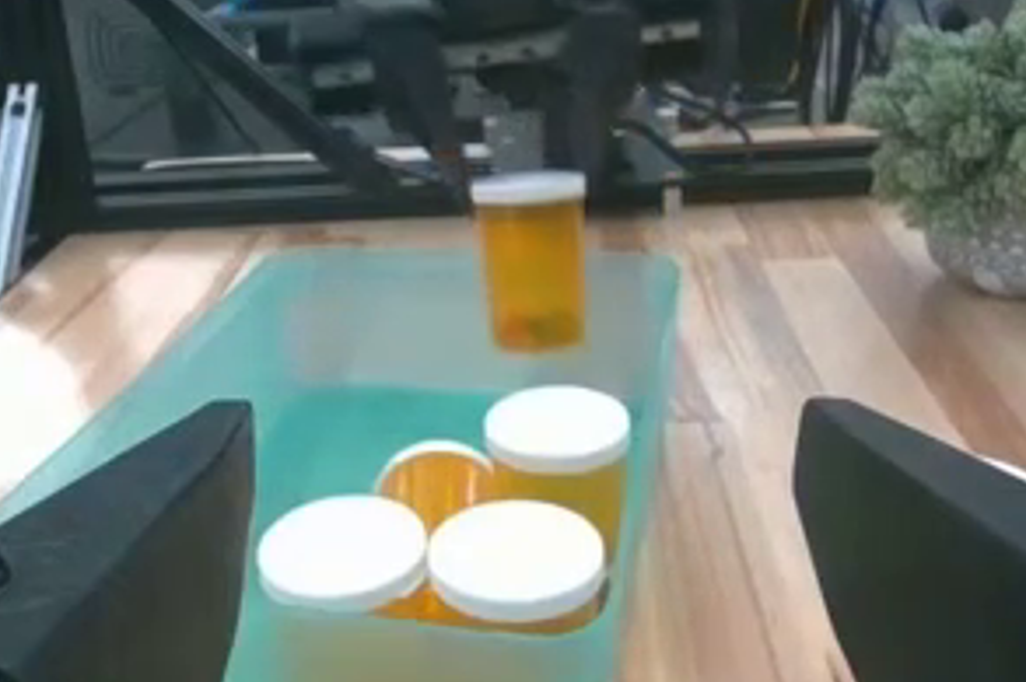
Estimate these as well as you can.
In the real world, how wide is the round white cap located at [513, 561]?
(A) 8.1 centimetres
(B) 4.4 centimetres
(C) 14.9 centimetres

(B)

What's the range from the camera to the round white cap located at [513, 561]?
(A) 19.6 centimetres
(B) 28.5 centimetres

(B)

